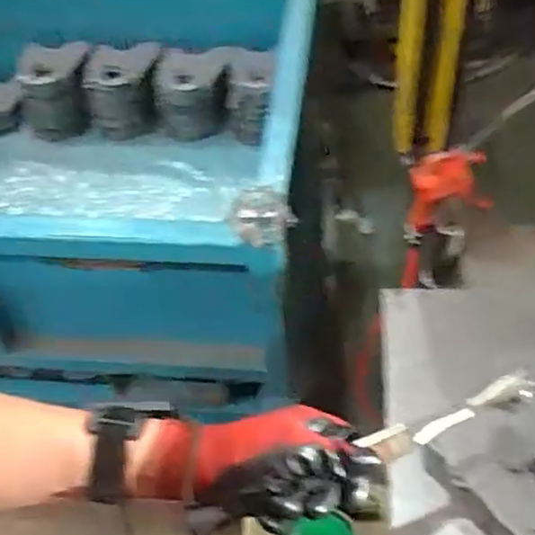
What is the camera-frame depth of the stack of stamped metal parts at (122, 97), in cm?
128.0
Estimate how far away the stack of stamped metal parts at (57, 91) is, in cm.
127.1
